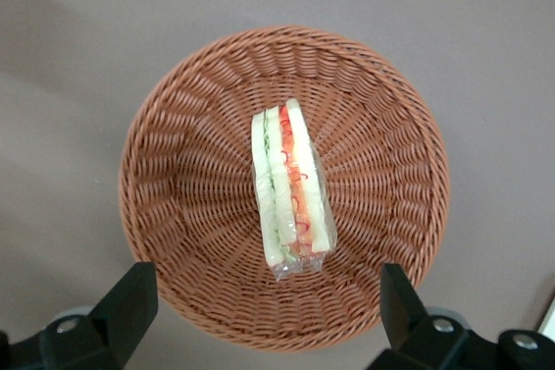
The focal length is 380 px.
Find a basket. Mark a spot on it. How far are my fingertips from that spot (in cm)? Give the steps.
Where the fingertips would meet: at (271, 269), depth ≈ 16.3 cm
Basket: at (189, 210), depth ≈ 37.9 cm
Forward = object depth - fingertip depth = 37.9 - 16.3 = 21.6 cm
Right of the fingertips ≈ -9.8 cm
Down from the fingertips ≈ 1.0 cm
Straight-line distance = √(forward² + right² + down²) = √(21.6² + (-9.8)² + 1.0²) = 23.7 cm
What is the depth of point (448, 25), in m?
0.379
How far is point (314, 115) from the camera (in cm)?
37.1
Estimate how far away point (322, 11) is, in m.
0.376
